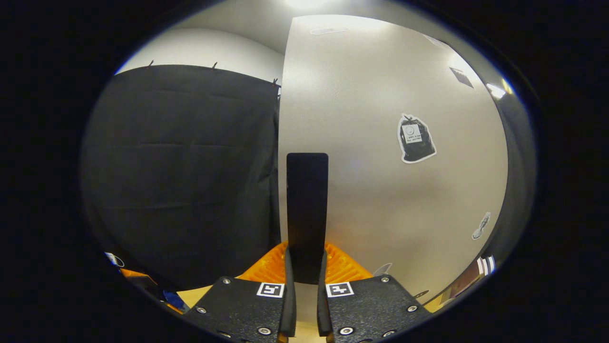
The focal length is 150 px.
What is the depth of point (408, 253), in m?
0.116
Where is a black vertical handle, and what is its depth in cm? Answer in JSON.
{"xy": [307, 163], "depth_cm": 10.9}
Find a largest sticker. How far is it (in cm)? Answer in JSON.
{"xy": [417, 146], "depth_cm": 11.1}
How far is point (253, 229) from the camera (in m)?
0.750
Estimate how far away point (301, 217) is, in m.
0.115
